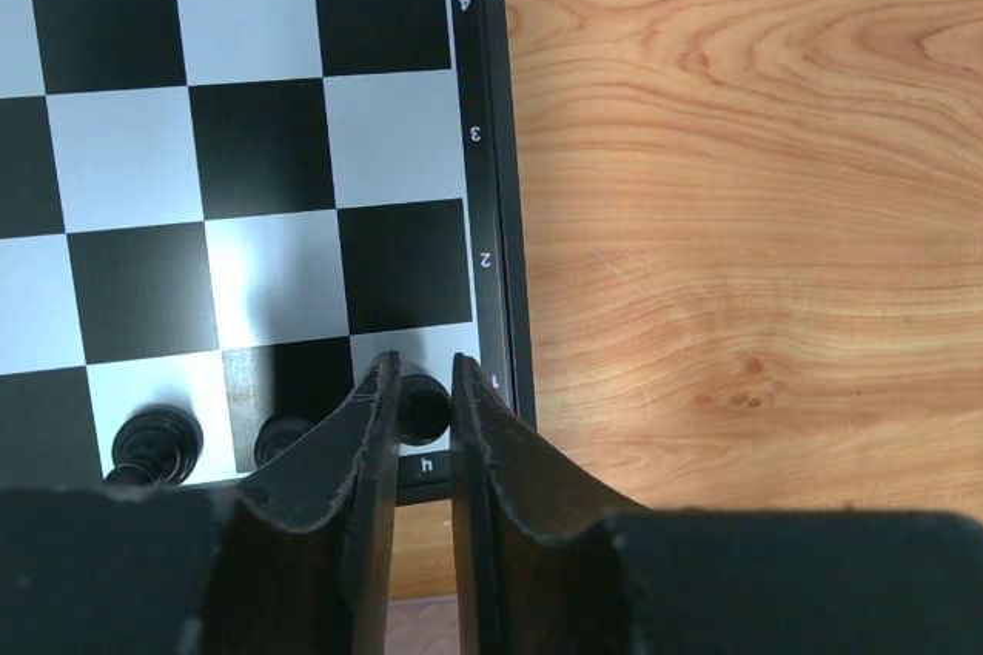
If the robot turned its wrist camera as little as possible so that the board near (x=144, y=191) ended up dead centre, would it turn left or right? left
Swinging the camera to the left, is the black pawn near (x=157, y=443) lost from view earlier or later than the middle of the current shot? later
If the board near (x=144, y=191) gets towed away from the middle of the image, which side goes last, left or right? right
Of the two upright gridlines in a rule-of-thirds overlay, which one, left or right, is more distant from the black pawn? right
